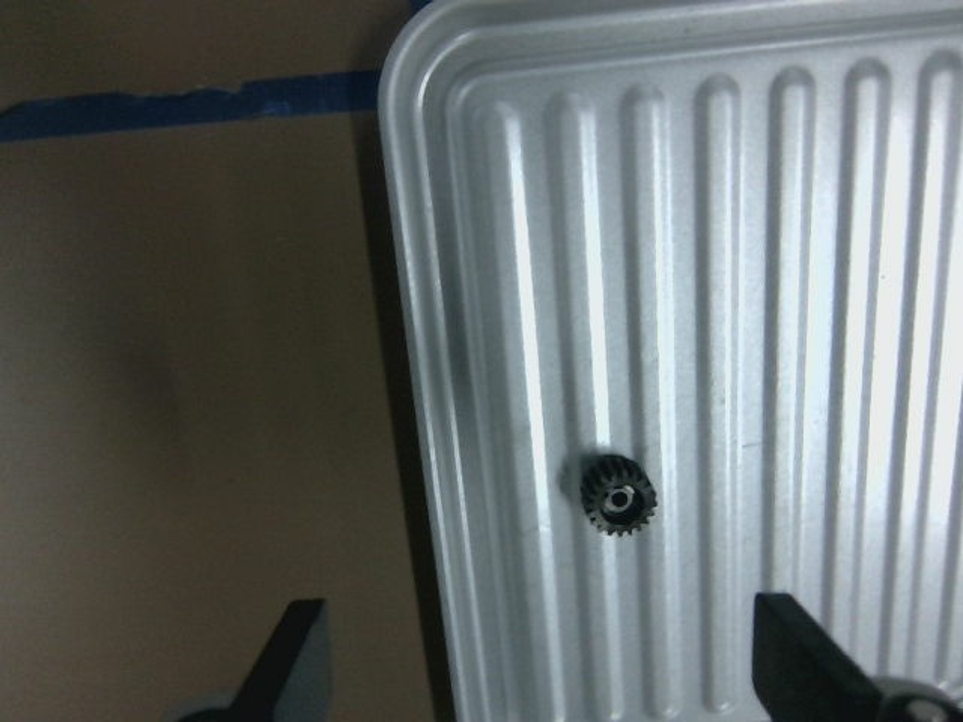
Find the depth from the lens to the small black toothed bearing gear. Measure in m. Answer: 0.208 metres
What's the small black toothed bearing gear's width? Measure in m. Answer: 0.020 metres
